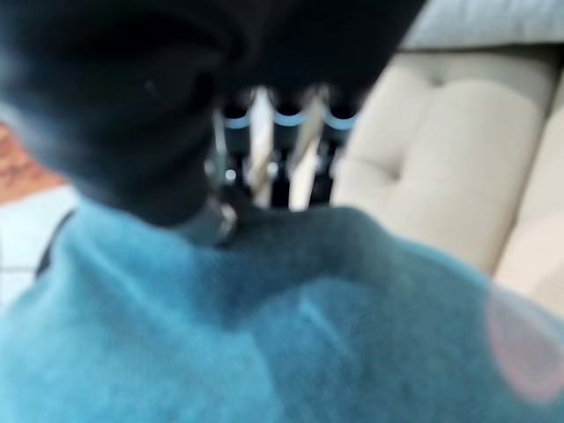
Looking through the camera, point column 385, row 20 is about 0.06 meters away.
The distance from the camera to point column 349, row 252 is 0.09 meters.
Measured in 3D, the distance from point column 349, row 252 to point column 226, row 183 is 0.05 meters.
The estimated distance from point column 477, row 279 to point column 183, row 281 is 0.10 meters.
